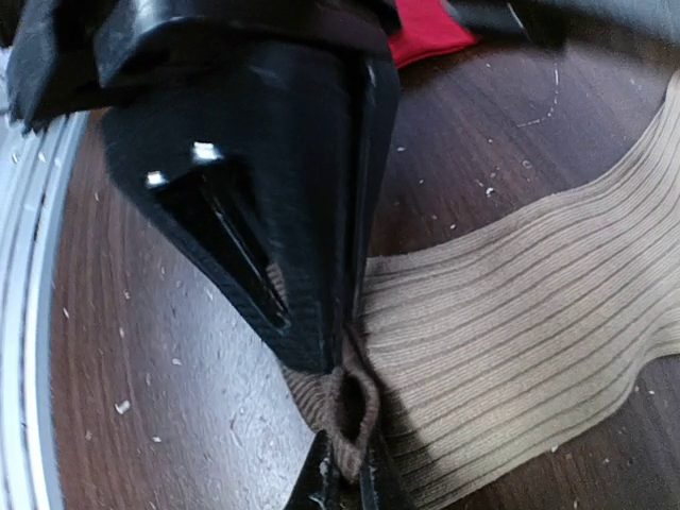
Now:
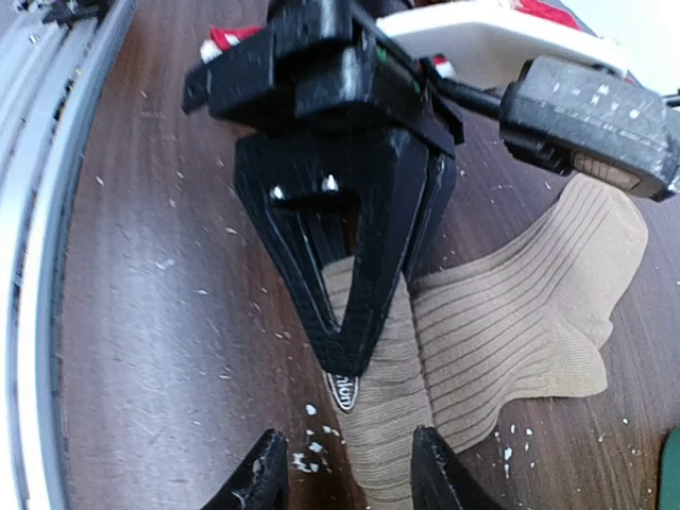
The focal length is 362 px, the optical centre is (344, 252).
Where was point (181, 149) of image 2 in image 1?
[127, 260]
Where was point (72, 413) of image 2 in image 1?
out of view
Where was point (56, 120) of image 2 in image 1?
[34, 244]
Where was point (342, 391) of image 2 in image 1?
moved
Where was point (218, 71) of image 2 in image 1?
moved
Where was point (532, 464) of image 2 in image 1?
out of view
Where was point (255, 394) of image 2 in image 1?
out of view
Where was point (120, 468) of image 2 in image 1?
out of view
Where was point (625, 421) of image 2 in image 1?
out of view
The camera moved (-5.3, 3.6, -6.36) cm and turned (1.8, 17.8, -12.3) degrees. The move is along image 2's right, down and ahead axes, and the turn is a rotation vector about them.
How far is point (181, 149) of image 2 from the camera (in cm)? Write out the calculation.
Same point in image 1: (127, 260)
Lens distortion: too large to triangulate
Depth by eye: about 17.3 cm
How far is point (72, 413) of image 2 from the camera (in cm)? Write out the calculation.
Same point in image 1: out of view, so can't triangulate
Depth by eye: about 10.7 cm
